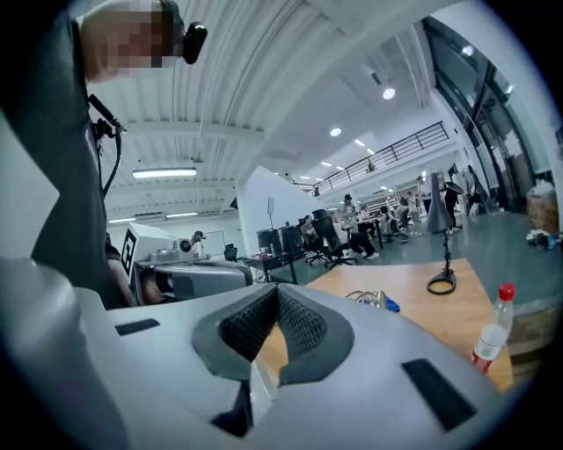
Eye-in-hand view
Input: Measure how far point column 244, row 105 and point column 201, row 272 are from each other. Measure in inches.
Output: 82.0
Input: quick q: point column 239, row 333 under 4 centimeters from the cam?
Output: no
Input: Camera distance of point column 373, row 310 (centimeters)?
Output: 5.9
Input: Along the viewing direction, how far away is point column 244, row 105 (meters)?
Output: 1.396
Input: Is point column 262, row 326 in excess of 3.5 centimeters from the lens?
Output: yes
